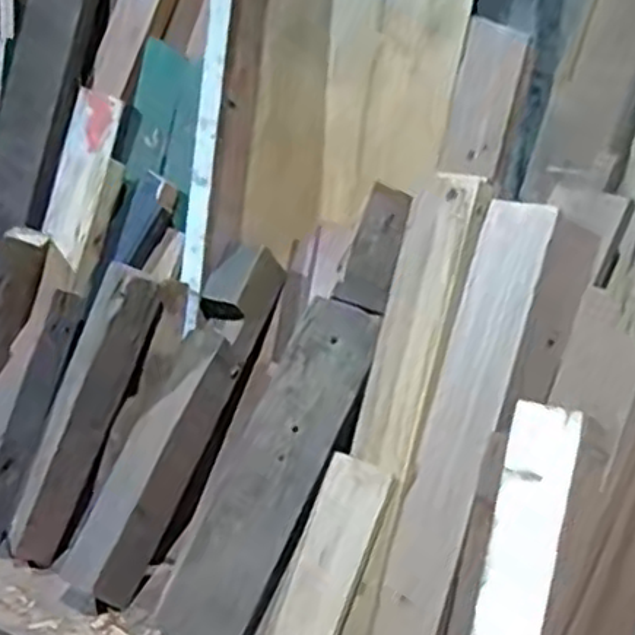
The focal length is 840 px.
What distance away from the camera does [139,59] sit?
5.444ft

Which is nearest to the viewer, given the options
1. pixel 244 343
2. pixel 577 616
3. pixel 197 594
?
pixel 577 616

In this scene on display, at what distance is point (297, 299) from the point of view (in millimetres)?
1561

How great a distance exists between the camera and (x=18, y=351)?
4.988 feet

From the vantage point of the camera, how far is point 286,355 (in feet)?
4.573

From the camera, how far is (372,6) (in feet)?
4.939

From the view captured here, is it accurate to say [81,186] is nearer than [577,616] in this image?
No

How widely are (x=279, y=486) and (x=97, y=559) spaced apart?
1.204 feet

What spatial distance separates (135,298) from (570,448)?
739mm

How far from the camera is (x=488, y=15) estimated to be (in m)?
1.452

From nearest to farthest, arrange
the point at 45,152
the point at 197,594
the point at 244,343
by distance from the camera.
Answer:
the point at 197,594 < the point at 244,343 < the point at 45,152

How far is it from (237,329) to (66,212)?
42.9 cm

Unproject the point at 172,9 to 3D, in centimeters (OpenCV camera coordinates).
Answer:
(-28.7, -59.0, 166.0)

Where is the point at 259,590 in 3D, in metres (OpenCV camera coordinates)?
(-0.094, 0.434, 1.303)

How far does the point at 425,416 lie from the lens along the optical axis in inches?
50.64

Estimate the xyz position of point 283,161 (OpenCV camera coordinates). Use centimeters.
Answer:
(-7.0, -28.0, 157.9)

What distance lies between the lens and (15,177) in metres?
1.710

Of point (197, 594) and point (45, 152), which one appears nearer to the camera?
point (197, 594)

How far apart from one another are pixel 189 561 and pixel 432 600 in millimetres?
391

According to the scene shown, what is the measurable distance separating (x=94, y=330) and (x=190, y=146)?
389 mm

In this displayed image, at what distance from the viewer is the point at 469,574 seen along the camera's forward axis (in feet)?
3.885

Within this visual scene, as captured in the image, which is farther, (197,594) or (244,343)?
(244,343)

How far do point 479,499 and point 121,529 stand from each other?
60.1 centimetres
